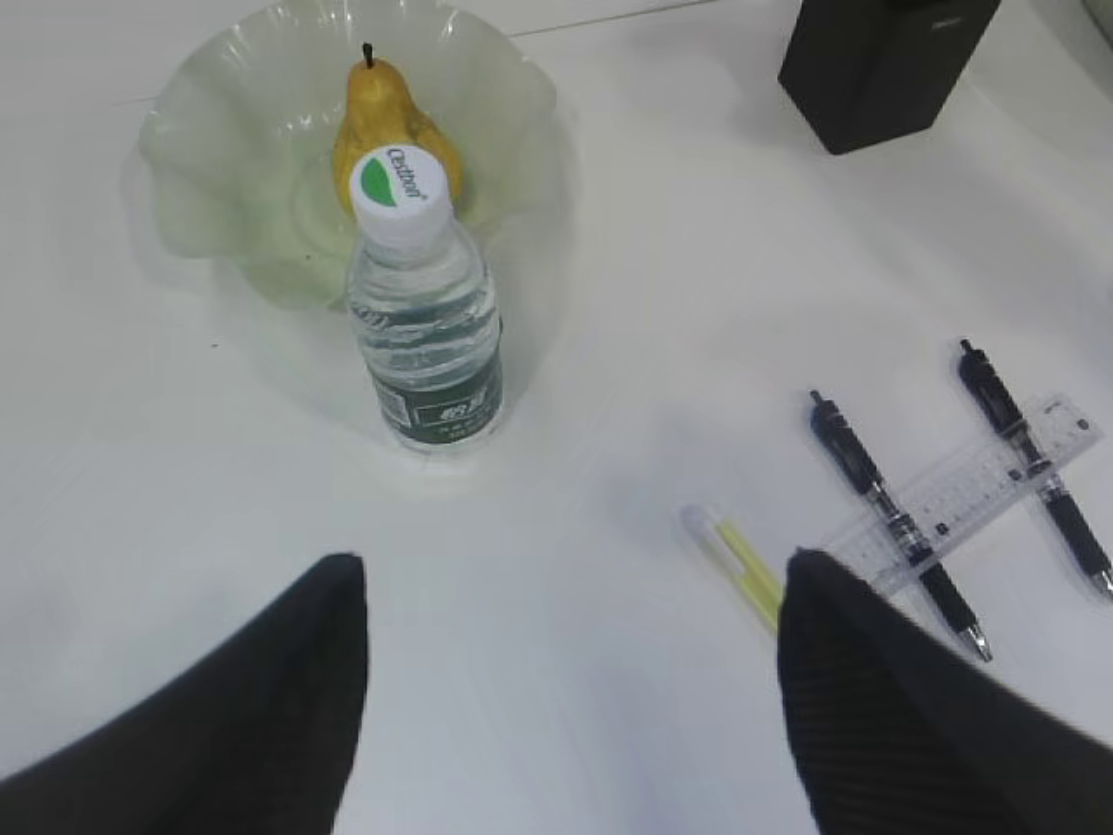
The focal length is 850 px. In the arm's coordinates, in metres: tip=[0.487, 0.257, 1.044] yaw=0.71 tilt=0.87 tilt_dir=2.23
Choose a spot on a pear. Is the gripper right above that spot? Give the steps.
Pear: pixel (385, 117)
Spot straight below the gripper: (527, 773)
Offset right in the image ~ -0.080 m
Offset up in the image ~ 0.293 m
Image right, in the arm's axes = (cos(yaw), sin(yaw)) = (cos(0.71), sin(0.71)) = (0.758, 0.652)
Image up, in the arm's axes = (-sin(yaw), cos(yaw)) = (-0.652, 0.758)
Move = offset right * image right + offset up * image up = -0.080 * (0.758, 0.652) + 0.293 * (-0.652, 0.758) = (-0.252, 0.170) m
Target = tip + move = (0.487, 0.257) + (-0.252, 0.170) = (0.235, 0.427) m
Length of the move = sqrt((-0.252)**2 + 0.170**2) = 0.304 m
Lined up (within 0.02 m)? 0.304 >= 0.02, so no
